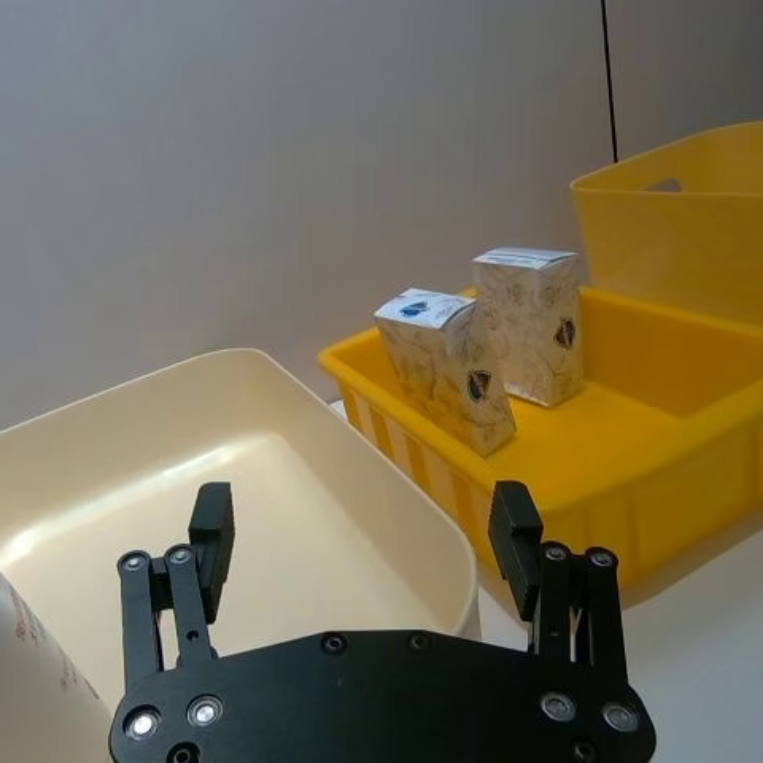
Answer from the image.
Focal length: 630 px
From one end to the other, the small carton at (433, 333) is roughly 108 millimetres.
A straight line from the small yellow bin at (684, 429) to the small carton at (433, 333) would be 139 millimetres long.
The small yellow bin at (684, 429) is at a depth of 253 millimetres.
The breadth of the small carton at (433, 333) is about 62 millimetres.
